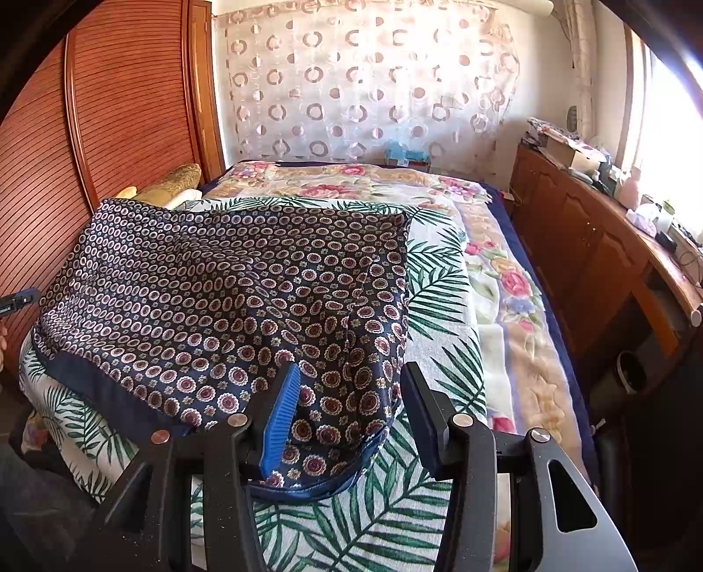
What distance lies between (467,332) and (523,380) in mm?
396

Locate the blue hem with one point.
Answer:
(334, 484)

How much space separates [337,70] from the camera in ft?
4.823

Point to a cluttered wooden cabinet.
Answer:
(592,247)

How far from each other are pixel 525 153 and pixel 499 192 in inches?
23.29

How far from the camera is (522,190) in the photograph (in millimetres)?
1590

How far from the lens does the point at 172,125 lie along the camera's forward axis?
910mm

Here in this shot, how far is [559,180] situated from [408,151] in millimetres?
1087

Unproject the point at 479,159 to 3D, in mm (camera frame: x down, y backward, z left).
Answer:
(-1084, -1729, -970)

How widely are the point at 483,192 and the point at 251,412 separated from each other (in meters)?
1.530

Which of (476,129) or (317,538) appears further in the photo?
(476,129)

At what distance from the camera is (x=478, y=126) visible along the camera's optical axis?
61.20 inches

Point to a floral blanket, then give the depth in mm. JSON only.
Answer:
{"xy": [505, 273], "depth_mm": 778}

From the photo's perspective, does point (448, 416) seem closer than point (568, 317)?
Yes

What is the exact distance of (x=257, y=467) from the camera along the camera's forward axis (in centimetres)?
6.2

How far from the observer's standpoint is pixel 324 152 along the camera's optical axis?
1.959 metres

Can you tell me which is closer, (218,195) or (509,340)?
(509,340)

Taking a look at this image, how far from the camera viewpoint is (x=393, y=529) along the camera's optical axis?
5.28 inches

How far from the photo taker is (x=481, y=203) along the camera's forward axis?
1180mm

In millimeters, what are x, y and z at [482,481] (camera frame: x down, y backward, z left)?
(43, -51, -32)
